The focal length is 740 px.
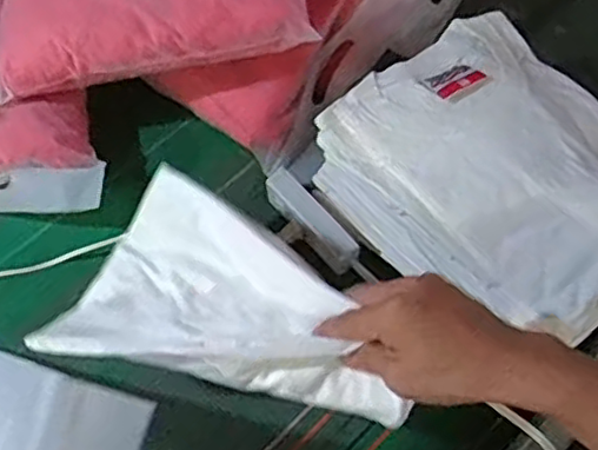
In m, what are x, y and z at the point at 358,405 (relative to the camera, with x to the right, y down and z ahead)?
(0.042, 0.130, 0.526)

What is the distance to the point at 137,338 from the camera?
0.54m

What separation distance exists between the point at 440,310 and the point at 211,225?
8.36 inches

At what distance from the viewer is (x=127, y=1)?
66.1 cm

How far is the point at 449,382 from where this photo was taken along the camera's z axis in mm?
450

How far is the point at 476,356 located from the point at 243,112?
1.240ft

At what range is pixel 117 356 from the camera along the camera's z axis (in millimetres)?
514

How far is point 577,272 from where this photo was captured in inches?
23.55

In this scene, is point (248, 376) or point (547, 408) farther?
point (248, 376)

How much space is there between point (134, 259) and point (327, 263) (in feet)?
0.65

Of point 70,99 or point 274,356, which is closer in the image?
point 274,356

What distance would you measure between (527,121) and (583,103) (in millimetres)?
80

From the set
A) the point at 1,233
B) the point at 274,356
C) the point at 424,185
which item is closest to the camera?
the point at 274,356

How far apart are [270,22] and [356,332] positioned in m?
0.30

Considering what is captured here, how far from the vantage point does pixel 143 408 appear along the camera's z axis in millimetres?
470

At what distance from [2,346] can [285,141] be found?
1.066 ft

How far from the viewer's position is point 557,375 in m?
0.45

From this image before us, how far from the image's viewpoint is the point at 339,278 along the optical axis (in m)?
0.70

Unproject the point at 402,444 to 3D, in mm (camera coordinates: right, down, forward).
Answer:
(87, 187, 623)

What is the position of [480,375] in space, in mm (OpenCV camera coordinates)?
(110, 91, 448)

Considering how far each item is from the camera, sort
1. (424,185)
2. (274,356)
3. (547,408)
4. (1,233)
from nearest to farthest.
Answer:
1. (547,408)
2. (274,356)
3. (424,185)
4. (1,233)

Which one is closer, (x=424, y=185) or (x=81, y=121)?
(x=424, y=185)

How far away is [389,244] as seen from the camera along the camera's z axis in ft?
2.25
